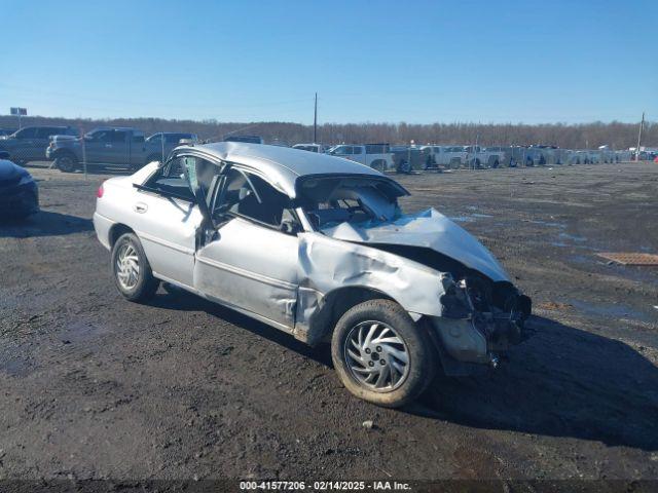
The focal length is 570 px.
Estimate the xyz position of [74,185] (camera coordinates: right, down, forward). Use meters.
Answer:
(-8.13, -1.95, 18.25)

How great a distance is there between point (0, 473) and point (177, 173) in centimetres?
378

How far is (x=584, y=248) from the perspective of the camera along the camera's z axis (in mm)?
10438

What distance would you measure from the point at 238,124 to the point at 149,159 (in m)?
52.9

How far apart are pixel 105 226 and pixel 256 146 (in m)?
2.02

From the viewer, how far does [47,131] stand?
2855 cm

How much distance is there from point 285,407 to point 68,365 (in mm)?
1806

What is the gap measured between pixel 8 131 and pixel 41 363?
36.0 metres

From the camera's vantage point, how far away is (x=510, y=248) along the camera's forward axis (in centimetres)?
1005

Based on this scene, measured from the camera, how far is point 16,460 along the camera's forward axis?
3.17 m

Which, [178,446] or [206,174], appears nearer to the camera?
[178,446]

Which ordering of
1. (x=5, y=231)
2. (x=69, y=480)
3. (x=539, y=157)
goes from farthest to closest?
1. (x=539, y=157)
2. (x=5, y=231)
3. (x=69, y=480)

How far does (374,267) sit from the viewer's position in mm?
4039

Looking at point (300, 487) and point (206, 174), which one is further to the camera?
point (206, 174)

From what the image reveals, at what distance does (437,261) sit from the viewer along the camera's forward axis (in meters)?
4.34

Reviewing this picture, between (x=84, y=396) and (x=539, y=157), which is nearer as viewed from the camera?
(x=84, y=396)

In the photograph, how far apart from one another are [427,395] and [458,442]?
2.01 ft

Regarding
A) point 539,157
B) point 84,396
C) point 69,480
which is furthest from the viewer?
point 539,157

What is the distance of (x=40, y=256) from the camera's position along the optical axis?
319 inches

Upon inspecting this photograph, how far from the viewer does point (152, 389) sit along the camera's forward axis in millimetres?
4098

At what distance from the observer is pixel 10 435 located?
11.2 feet

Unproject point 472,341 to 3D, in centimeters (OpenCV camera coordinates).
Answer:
(95, 63, 377)

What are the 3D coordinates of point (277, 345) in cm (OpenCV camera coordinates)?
(-45, 87, 500)
